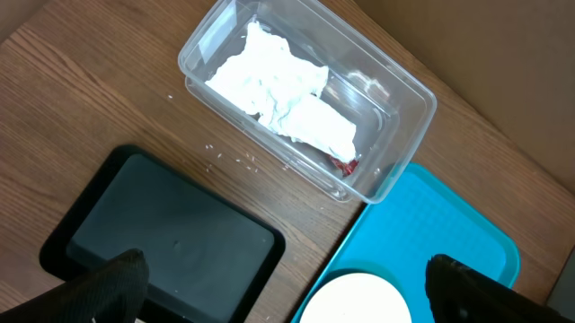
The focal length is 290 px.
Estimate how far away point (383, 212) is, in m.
0.490
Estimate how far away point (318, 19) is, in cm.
40.5
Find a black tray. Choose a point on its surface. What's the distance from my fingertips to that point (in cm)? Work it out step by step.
Where the fingertips would meet: pixel (286, 265), depth ≈ 9.5 cm
Black tray: pixel (142, 209), depth ≈ 41.4 cm
Ahead = object depth - fingertip depth = 41.4 - 9.5 = 31.9 cm
Right of the fingertips ≈ -20.8 cm
Down from the fingertips ≈ 3.4 cm
Straight-line distance = sqrt(ahead^2 + right^2 + down^2) = sqrt(31.9^2 + (-20.8)^2 + 3.4^2) = 38.2 cm
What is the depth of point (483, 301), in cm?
6.9
